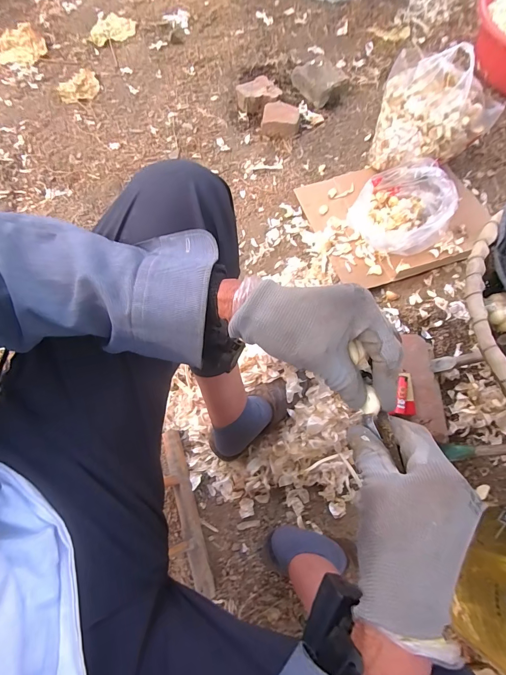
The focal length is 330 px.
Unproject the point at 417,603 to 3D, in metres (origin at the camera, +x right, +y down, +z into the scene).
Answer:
(0.094, 0.154, 0.181)

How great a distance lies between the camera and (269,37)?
4.466ft

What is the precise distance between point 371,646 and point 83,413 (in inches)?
11.75

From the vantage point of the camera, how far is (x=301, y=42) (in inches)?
52.90

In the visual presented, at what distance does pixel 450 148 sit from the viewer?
947 millimetres

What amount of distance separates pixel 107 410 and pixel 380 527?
0.888ft

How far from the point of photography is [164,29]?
1333mm

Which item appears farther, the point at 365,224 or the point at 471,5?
the point at 471,5

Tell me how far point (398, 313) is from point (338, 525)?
0.525m

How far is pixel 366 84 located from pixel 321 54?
0.675 ft

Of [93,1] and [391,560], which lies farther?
[93,1]

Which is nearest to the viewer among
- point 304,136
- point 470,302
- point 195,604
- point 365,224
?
point 195,604

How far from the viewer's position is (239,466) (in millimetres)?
687

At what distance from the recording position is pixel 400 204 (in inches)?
38.01

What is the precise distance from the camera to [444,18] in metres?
1.395

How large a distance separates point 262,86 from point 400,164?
1.734ft

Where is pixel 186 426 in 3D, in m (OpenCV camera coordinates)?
(-0.148, 0.201, 0.722)

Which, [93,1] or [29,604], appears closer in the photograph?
[29,604]

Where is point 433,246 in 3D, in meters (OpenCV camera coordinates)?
(0.491, -0.241, 0.928)

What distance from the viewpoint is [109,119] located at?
1.160 metres

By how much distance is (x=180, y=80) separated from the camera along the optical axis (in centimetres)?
124.1

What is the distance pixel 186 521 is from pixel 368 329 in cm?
57.5

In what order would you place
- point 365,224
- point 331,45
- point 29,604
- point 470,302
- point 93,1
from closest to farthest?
point 29,604, point 470,302, point 365,224, point 331,45, point 93,1
